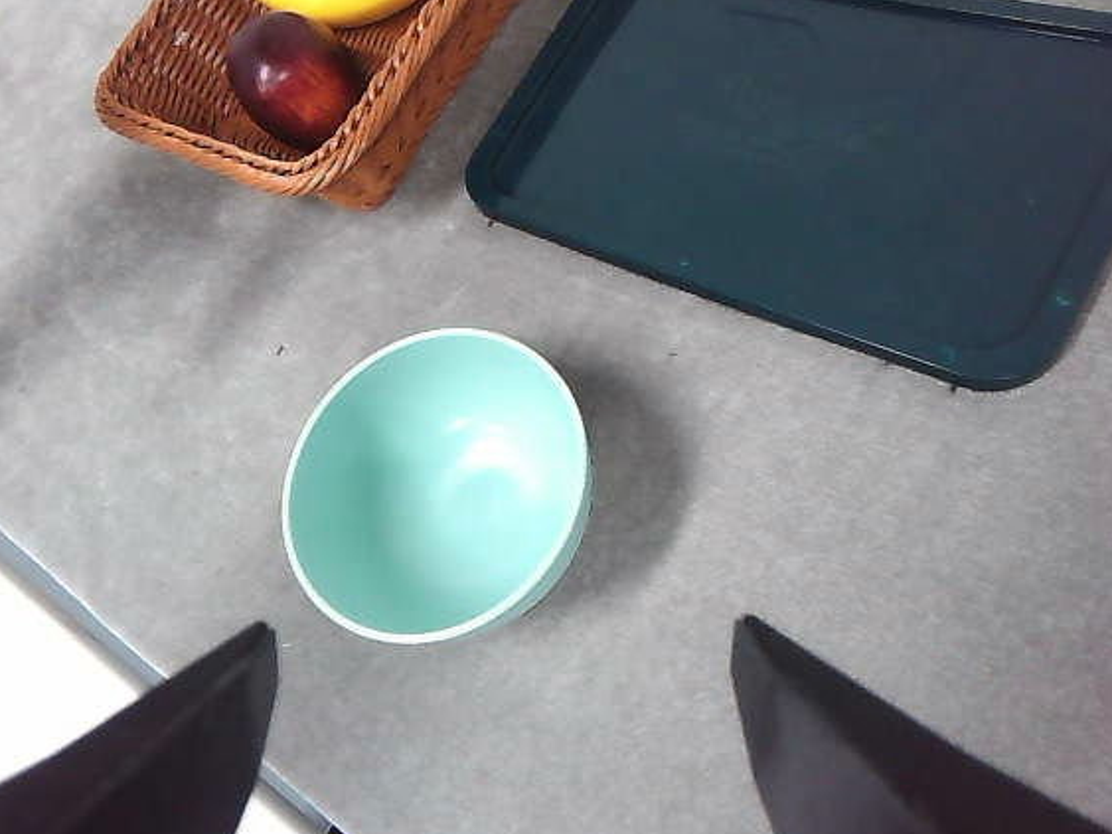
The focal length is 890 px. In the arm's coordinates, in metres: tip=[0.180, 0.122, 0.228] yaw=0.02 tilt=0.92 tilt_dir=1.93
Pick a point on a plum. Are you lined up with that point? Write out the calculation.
Plum: pixel (295, 76)
Going straight down, the gripper lands at: (751, 797)
Offset right in the picture ≈ -0.168 m
Offset up in the picture ≈ 0.321 m
Picture right, in the arm's axes = (cos(yaw), sin(yaw)) = (cos(0.02), sin(0.02)) = (1.000, 0.020)
Picture up, in the arm's axes = (-sin(yaw), cos(yaw)) = (-0.020, 1.000)
Move = offset right × picture right + offset up × picture up = -0.168 × (1.000, 0.020) + 0.321 × (-0.020, 1.000) = (-0.174, 0.318) m
Target = tip + move = (0.180, 0.122) + (-0.174, 0.318) = (0.006, 0.440) m
Length of the move = √((-0.174)² + 0.318²) = 0.362 m
Lined up (within 0.02 m)? 0.362 ≥ 0.02, so no
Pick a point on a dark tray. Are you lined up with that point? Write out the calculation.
Dark tray: pixel (804, 161)
Going straight down, the gripper lands at: (751, 797)
Offset right in the picture ≈ 0.052 m
Offset up in the picture ≈ 0.245 m
Picture right, in the arm's axes = (cos(yaw), sin(yaw)) = (cos(0.02), sin(0.02)) = (1.000, 0.020)
Picture up, in the arm's axes = (-sin(yaw), cos(yaw)) = (-0.020, 1.000)
Move = offset right × picture right + offset up × picture up = 0.052 × (1.000, 0.020) + 0.245 × (-0.020, 1.000) = (0.047, 0.246) m
Target = tip + move = (0.180, 0.122) + (0.047, 0.246) = (0.227, 0.368) m
Length of the move = √(0.047² + 0.246²) = 0.250 m
Lined up (within 0.02 m)? 0.250 ≥ 0.02, so no
